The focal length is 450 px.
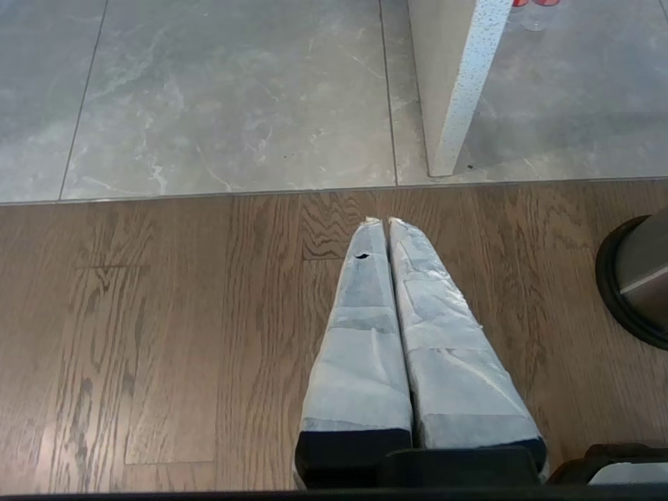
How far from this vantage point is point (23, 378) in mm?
715

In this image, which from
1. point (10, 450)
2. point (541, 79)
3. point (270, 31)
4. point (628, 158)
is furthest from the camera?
point (270, 31)

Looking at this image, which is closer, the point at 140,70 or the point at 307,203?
the point at 307,203

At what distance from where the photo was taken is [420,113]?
0.891 m

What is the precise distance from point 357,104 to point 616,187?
1.679 ft

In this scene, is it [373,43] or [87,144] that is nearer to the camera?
[87,144]

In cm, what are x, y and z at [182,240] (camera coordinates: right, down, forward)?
(-26.6, -1.7, 79.8)

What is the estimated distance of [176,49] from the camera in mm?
990

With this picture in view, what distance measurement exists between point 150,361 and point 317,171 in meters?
0.435

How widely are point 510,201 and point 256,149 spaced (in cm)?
48.3

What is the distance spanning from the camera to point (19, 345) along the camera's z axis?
2.413 ft

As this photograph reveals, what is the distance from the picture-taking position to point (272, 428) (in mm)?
668

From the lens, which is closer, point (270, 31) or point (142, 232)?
point (142, 232)

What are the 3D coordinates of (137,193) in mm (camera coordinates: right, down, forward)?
(-363, -105, 841)

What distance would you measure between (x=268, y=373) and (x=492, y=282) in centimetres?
39.6

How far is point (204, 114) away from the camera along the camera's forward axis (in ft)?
2.997

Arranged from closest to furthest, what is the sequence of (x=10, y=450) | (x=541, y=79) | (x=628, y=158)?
(x=10, y=450) → (x=628, y=158) → (x=541, y=79)

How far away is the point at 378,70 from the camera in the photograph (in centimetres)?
94.6

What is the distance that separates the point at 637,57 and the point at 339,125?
0.638 meters

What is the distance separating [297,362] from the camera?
707 millimetres

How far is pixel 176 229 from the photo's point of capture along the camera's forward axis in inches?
31.80

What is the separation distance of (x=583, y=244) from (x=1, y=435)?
981 millimetres

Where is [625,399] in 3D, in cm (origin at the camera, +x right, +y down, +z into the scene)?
(44.2, 22.7, 66.3)
